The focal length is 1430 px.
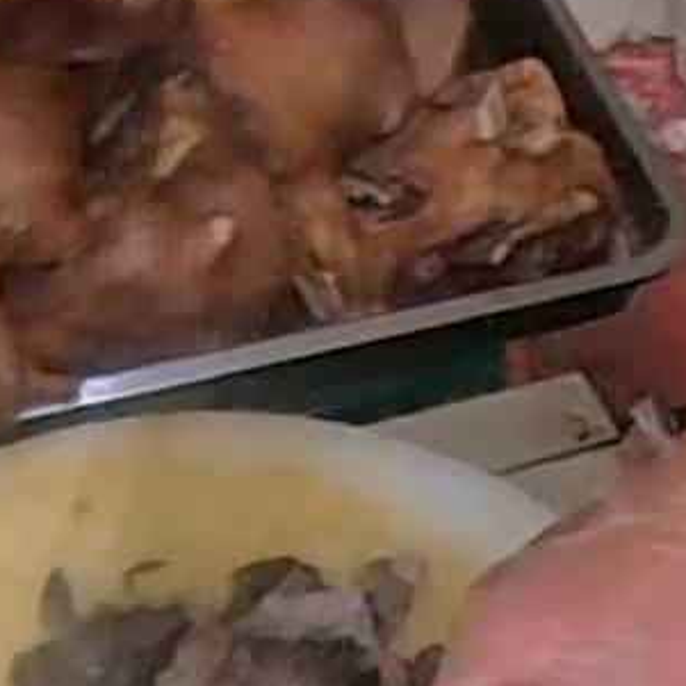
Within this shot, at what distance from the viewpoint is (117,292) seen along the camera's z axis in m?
0.648

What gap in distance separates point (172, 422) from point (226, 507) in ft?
0.145

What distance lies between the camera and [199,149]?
2.099ft

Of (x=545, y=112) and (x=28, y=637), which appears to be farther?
(x=545, y=112)

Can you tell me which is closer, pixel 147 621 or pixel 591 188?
pixel 147 621

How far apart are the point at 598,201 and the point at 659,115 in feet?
4.052

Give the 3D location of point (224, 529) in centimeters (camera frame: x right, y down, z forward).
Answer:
(-4.8, 7.6, 57.7)

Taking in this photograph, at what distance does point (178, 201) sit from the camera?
0.651m

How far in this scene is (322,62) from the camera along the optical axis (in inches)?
26.17

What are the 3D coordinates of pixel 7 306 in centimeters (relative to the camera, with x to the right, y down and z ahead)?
(-15.4, -1.7, 65.0)

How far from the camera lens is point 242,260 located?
2.139 feet

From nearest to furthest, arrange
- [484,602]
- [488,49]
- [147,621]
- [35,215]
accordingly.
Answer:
[484,602]
[147,621]
[35,215]
[488,49]

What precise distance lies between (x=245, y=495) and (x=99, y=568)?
0.066 metres

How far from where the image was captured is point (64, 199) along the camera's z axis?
631 millimetres

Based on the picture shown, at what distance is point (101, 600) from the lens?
22.12 inches

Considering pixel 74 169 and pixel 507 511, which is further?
pixel 74 169

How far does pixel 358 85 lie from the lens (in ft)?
2.208

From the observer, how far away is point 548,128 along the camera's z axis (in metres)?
0.641

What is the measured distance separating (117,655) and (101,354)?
0.171 metres

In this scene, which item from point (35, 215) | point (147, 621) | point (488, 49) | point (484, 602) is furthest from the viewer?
point (488, 49)

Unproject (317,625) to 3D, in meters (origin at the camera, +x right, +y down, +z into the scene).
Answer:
(-0.010, 0.107, 0.541)

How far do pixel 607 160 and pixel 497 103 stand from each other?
0.202ft

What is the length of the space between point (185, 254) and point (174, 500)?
12.4cm
